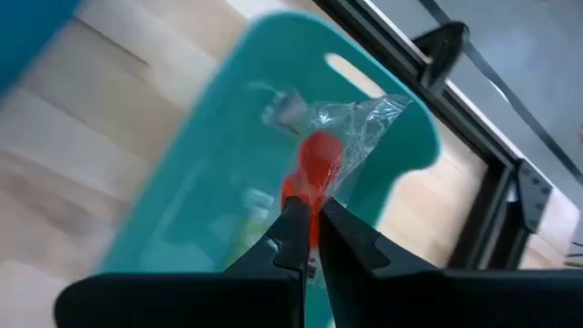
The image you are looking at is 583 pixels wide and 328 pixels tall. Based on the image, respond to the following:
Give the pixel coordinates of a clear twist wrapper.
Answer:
(319, 162)

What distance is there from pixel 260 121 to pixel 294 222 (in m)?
0.153

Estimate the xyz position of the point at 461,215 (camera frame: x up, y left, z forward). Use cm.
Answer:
(-5.5, -17.9, 30.8)

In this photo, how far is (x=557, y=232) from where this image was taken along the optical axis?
1.175 ft

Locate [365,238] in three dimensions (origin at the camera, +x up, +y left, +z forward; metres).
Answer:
(-0.019, -0.019, 0.073)

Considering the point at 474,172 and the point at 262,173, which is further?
the point at 474,172

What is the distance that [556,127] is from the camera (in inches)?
70.81

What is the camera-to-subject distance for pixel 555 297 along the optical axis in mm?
36

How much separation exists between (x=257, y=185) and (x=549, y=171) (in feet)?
7.285

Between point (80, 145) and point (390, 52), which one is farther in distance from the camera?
point (390, 52)

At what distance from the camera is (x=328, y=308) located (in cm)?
20.0

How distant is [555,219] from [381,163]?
292mm

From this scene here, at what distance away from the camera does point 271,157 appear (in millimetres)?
228

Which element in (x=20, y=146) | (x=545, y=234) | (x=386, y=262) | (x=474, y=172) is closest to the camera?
(x=386, y=262)

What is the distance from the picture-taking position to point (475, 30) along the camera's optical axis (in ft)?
5.109

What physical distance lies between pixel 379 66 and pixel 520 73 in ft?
6.650

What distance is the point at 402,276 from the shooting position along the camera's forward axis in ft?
0.185

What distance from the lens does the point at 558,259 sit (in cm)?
35.9
